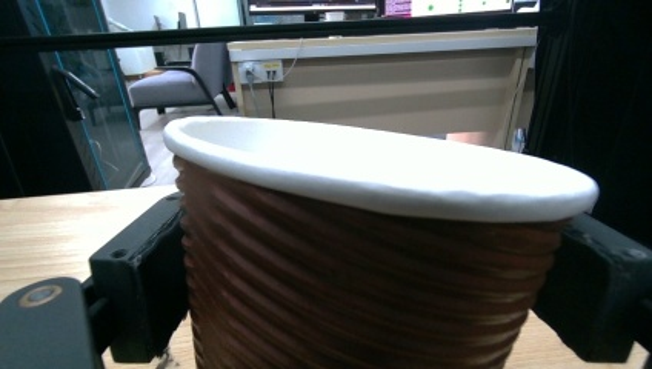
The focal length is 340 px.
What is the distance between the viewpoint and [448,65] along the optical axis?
54.69 inches

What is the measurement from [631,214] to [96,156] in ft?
6.41

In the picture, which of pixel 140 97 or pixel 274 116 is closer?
pixel 274 116

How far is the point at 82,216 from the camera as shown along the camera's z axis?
0.30 m

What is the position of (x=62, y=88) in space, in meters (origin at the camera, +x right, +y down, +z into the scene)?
(-0.927, -0.338, 1.170)

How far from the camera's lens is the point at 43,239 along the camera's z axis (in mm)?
273

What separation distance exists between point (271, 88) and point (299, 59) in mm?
158

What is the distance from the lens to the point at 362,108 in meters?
1.43

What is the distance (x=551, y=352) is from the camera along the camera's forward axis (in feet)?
0.53

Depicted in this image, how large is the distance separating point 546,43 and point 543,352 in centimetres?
117.9

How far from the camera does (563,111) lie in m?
1.05

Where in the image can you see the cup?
(369, 254)

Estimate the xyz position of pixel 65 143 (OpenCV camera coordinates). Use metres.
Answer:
(-0.927, -0.144, 1.184)

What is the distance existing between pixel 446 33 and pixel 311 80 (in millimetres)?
565

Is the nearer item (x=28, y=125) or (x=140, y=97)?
(x=28, y=125)

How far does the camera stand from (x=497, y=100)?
57.83 inches

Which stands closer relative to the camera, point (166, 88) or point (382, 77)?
point (382, 77)

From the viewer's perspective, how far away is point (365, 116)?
1441 millimetres
